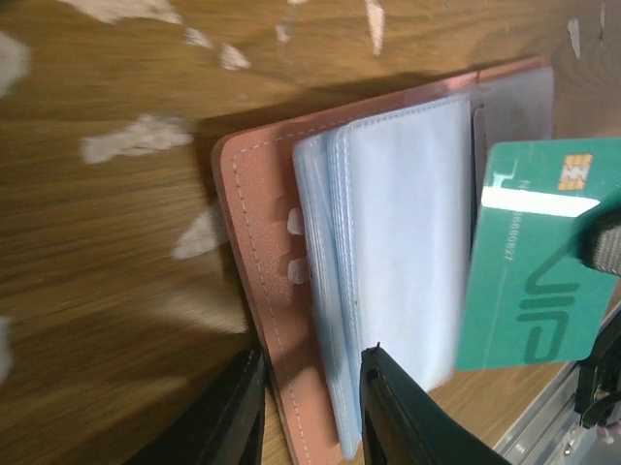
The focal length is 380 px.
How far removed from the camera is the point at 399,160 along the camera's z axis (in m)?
0.094

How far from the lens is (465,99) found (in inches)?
4.41

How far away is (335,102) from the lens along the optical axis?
9.8 centimetres

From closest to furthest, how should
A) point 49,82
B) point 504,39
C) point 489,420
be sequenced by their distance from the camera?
point 49,82
point 504,39
point 489,420

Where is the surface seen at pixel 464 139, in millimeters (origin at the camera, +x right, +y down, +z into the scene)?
(46, -29, 113)

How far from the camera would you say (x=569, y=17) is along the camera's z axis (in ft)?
0.557

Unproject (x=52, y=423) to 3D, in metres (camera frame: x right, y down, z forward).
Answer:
(-0.048, 0.035, 0.071)

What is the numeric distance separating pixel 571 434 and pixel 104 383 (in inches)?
14.60

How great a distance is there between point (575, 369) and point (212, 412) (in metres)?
0.321

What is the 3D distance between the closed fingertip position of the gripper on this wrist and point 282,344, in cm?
1.0

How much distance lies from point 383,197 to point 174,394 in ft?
0.221

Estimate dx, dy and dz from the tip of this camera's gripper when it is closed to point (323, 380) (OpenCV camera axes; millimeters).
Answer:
(3, 7, 15)

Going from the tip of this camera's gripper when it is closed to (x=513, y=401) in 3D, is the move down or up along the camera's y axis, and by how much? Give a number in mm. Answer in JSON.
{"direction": "down", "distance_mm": 61}

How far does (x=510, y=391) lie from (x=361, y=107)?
0.637ft

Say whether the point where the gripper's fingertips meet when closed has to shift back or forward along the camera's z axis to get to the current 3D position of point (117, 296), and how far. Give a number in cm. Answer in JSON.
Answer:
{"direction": "back", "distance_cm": 2.1}

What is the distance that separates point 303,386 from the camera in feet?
0.346

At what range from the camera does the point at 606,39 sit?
20.1 cm

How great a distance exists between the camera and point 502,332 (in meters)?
0.136

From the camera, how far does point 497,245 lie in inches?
4.81

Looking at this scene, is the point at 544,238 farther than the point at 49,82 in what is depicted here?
Yes

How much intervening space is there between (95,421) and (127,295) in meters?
0.027

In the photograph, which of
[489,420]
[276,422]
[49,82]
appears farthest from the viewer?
[489,420]

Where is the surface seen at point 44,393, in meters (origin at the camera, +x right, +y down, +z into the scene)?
(-0.049, 0.029, 0.069)

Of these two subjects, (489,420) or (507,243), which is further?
(489,420)

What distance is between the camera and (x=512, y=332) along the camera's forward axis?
136mm

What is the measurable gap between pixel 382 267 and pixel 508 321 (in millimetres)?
64

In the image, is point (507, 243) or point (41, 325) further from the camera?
point (507, 243)
